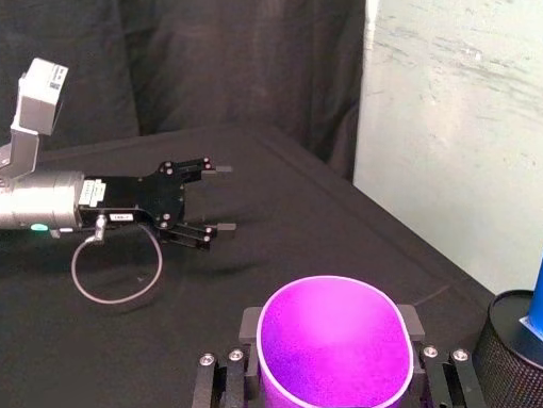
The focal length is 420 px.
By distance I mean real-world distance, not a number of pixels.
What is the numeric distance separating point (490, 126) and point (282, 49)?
443 mm

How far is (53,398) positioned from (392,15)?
897mm

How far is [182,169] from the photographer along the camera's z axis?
1.500 ft

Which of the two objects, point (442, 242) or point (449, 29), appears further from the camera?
point (442, 242)

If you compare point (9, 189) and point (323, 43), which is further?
point (323, 43)

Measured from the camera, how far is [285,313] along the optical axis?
162 millimetres

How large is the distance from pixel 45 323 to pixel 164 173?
0.633 feet

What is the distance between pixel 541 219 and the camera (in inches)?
26.40

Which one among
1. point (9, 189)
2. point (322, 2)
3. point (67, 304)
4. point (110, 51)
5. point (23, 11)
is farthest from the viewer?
point (322, 2)

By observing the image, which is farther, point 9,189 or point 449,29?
point 449,29

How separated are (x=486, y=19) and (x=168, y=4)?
1.844 feet

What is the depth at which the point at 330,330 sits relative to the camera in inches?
6.59

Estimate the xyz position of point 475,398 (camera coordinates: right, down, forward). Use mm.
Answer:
(62, 59, 125)

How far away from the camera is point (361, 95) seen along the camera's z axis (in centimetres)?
104.6

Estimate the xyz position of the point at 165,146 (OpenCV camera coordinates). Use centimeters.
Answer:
(-19.8, -10.9, 79.8)

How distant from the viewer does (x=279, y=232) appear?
57.3cm

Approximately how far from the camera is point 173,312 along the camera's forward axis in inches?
17.86

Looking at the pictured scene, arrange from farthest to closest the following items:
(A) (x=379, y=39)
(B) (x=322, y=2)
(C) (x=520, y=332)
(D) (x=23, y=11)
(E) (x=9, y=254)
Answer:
1. (A) (x=379, y=39)
2. (B) (x=322, y=2)
3. (D) (x=23, y=11)
4. (E) (x=9, y=254)
5. (C) (x=520, y=332)

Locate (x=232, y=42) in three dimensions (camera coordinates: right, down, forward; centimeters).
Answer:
(-7.7, -32.5, 83.5)

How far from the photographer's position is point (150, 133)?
870 mm

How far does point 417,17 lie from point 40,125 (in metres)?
0.758

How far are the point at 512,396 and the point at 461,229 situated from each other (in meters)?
0.586

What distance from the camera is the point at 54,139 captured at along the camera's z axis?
0.781m
